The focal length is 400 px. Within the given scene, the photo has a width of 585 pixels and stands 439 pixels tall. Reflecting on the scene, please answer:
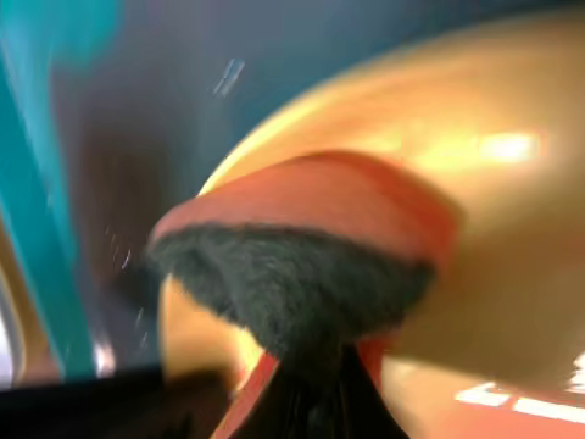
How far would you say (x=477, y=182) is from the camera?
2.96 inches

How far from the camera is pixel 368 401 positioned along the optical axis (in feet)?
0.211

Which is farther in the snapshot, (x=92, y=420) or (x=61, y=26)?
(x=61, y=26)

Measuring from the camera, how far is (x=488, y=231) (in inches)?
3.05

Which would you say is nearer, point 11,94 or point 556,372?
point 556,372

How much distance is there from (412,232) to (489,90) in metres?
0.030

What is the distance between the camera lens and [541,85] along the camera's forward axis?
2.48 inches

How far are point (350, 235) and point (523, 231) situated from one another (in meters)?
0.034

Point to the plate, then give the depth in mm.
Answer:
(542, 209), 70 mm

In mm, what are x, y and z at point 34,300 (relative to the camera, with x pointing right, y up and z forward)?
(-127, -40, 203)

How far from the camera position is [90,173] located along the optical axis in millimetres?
155

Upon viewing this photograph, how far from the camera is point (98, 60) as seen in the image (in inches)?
5.08

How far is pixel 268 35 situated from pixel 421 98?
3.9 centimetres

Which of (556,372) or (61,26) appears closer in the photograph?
(556,372)

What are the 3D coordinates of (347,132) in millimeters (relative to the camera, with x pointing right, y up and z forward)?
(12, 19, 86)

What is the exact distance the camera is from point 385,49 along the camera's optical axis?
3.03 inches

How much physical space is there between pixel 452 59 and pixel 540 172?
2.6cm

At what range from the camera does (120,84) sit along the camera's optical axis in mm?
127
